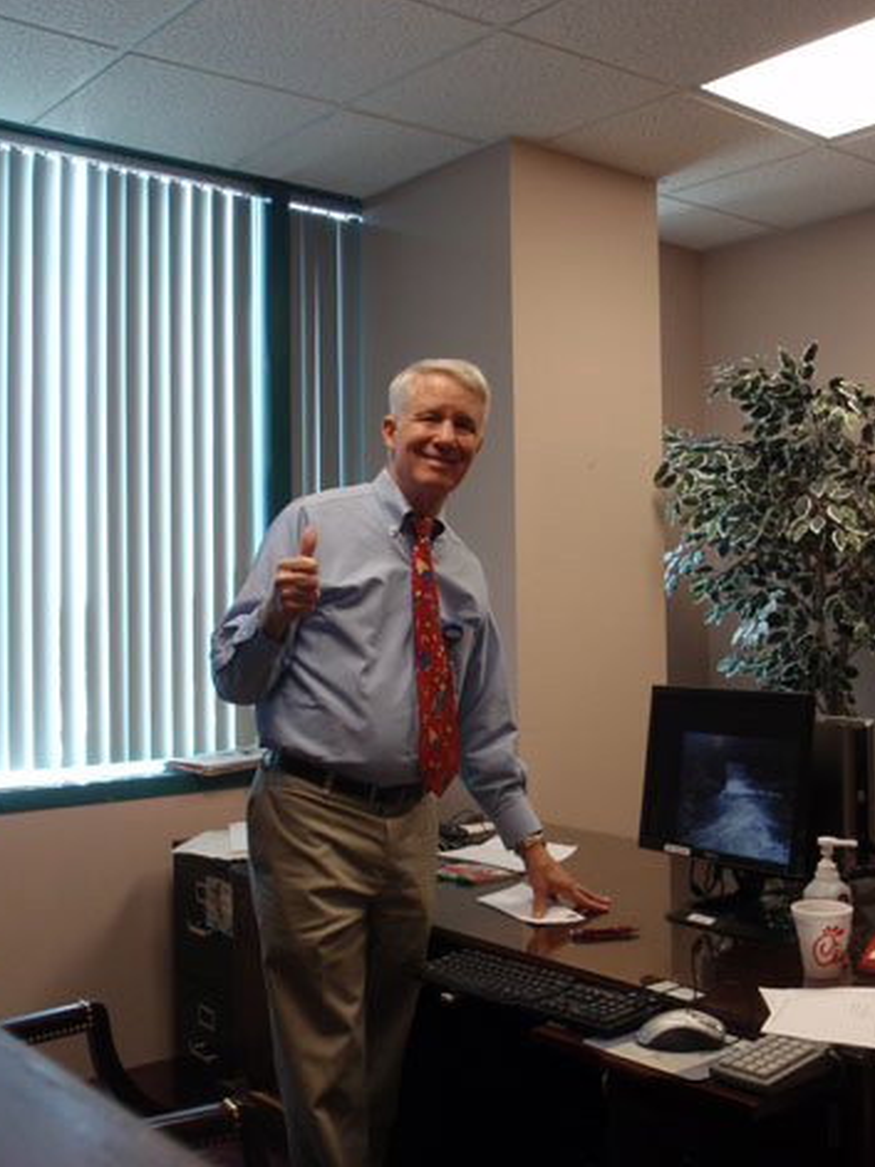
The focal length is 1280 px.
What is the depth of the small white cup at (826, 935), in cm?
197.8
